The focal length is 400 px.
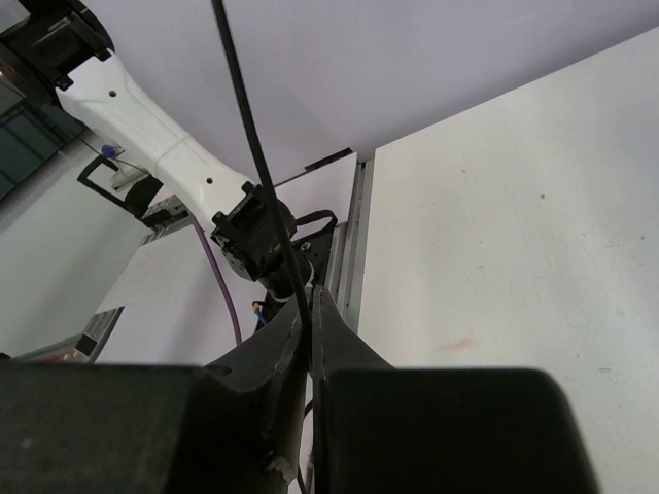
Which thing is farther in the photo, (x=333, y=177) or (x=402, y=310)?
(x=333, y=177)

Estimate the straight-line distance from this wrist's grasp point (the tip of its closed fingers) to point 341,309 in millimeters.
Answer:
321

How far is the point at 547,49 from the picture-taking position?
56.9 centimetres

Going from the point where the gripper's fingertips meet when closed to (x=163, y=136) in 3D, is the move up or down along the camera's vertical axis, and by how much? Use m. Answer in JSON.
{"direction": "up", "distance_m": 0.133}

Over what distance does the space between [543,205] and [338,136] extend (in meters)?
0.39

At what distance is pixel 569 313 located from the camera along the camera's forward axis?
0.32 m

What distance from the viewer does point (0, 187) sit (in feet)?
6.48

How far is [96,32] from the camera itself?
1.261ft

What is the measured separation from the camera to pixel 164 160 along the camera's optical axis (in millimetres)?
399

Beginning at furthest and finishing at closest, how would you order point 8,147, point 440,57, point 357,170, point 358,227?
point 8,147, point 357,170, point 440,57, point 358,227

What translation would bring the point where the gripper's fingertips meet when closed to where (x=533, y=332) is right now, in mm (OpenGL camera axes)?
(171, -48, -174)

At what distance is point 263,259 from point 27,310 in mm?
2088

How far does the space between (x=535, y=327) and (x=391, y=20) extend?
1.535ft

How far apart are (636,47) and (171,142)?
576 millimetres

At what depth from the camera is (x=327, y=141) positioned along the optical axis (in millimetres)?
720

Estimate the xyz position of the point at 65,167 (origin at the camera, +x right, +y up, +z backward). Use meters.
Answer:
(-1.539, 0.499, -2.321)

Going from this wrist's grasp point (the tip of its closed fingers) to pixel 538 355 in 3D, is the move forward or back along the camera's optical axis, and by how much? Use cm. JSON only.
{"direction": "forward", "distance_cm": 16.0}

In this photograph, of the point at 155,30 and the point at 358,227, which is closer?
the point at 358,227

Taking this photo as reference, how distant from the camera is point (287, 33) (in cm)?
59.9

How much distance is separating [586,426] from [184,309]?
56.7 cm

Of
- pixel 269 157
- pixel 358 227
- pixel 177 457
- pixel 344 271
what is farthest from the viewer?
pixel 269 157

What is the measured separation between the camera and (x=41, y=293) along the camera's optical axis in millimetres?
2026

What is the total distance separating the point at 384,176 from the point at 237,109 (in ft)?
0.95

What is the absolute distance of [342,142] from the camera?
2.353 ft

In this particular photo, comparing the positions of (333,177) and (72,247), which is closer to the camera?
(333,177)

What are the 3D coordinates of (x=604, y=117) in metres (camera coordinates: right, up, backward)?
(0.309, 0.152, -0.448)

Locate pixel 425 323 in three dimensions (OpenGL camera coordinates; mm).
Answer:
(92, -68, -386)
